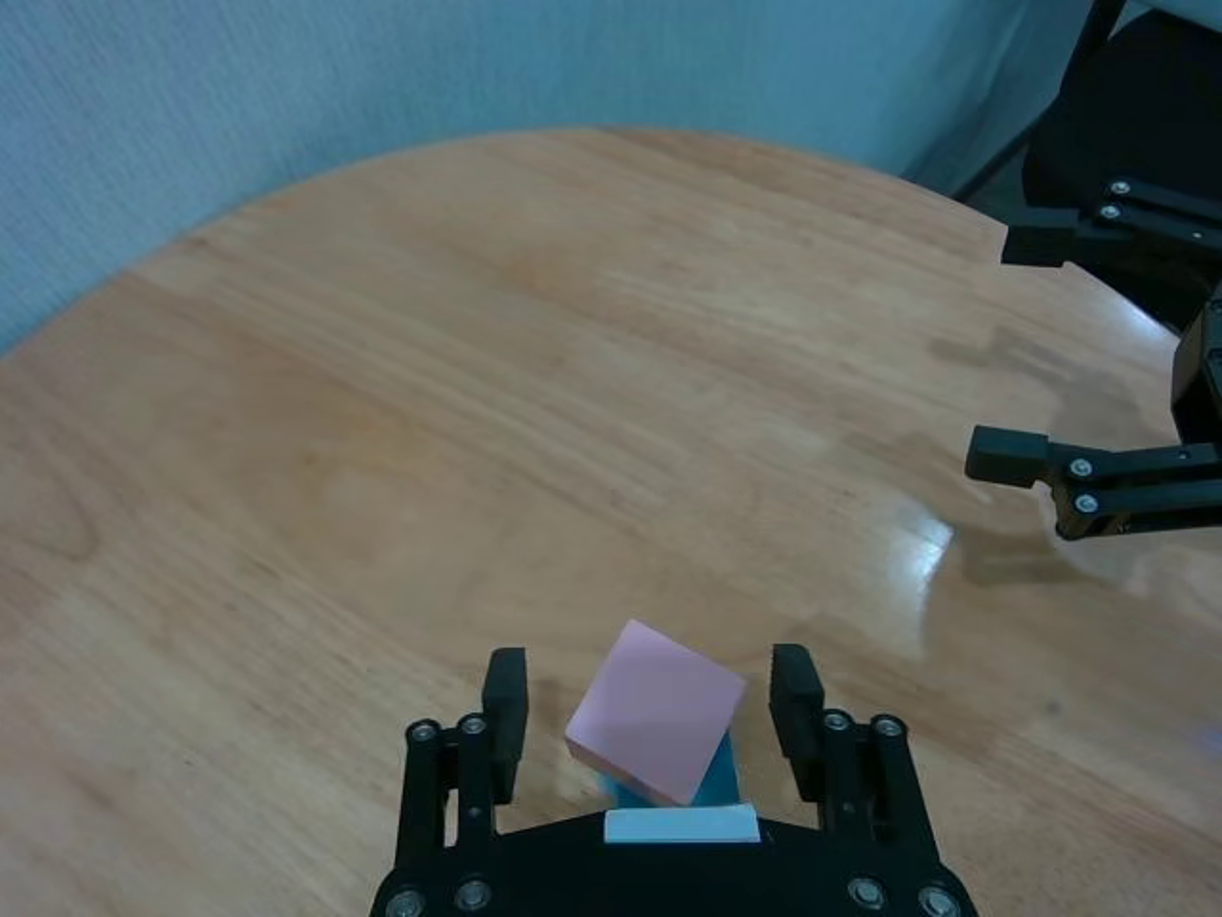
1. How wide is the pink block at pixel (652, 721) from the gripper's point of view?
1. 2.5 inches 2. 1.1 inches
2.
2. From where this photo was taken, how far away is the pink block at pixel (652, 721)?
1. 12.3 inches 2. 6.2 inches 3. 48.6 inches 4. 24.5 inches
2.
